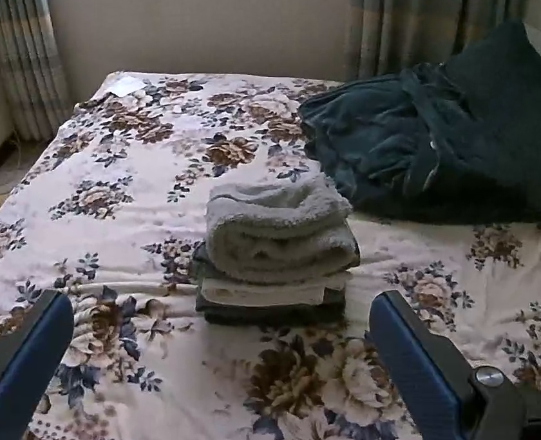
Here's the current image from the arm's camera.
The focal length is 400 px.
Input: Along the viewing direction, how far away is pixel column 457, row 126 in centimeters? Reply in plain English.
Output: The camera sees pixel column 457, row 126 at a depth of 109.6 centimeters.
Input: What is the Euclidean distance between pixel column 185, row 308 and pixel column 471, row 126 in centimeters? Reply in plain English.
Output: The vector from pixel column 185, row 308 to pixel column 471, row 126 has a length of 98.5 centimeters.
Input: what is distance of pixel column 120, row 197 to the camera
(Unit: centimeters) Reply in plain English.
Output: In this image, the depth of pixel column 120, row 197 is roughly 105.5 centimeters.
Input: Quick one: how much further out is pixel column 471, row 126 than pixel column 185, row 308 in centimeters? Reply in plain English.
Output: Pixel column 471, row 126 sits deeper in the scene than pixel column 185, row 308, by 29.9 centimeters.
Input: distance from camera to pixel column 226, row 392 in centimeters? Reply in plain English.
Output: The z-distance from the camera to pixel column 226, row 392 is 68.1 centimeters.
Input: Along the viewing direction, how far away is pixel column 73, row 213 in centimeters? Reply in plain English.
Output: The depth of pixel column 73, row 213 is 99.6 centimeters.
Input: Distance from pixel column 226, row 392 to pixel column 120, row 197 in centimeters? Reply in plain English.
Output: The straight-line distance between pixel column 120, row 197 and pixel column 226, row 392 is 63.7 centimeters.
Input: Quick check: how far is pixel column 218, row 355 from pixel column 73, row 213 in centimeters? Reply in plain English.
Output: Pixel column 218, row 355 and pixel column 73, row 213 are 58.2 centimeters apart.
